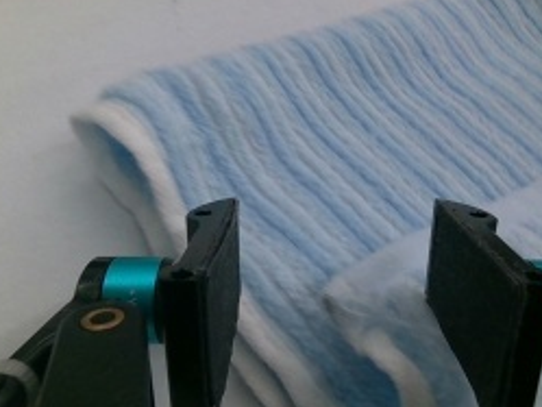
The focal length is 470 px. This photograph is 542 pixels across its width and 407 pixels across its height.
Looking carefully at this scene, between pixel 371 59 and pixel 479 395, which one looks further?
pixel 371 59

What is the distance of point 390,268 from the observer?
0.121 meters

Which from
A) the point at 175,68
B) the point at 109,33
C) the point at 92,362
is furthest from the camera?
the point at 109,33

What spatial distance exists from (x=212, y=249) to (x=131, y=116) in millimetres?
59

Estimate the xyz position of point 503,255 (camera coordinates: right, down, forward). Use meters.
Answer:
(0.039, 0.009, 0.077)

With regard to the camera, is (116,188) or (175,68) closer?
(116,188)

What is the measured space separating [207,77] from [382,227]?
0.071m

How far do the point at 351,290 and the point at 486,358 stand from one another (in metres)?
0.040

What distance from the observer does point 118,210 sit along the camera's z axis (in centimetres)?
12.3

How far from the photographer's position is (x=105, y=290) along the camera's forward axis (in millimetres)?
76

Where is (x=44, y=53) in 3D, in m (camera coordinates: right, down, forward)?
(-0.075, -0.050, 0.160)

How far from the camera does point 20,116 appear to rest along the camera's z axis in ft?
0.467

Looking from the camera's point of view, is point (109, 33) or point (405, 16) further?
point (405, 16)

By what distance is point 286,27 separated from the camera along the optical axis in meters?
0.206

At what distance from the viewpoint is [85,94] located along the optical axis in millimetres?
154

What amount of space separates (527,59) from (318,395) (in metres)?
0.210

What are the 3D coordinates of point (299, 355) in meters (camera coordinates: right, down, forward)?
(0.006, 0.032, 0.097)

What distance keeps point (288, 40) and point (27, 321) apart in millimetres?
130

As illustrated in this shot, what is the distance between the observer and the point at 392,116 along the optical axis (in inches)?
7.14

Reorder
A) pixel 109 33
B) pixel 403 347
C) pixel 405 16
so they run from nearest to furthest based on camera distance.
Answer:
pixel 403 347 → pixel 109 33 → pixel 405 16

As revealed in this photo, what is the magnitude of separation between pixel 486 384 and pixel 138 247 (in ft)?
0.267

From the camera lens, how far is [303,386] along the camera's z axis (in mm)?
92

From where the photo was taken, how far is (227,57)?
0.162 m
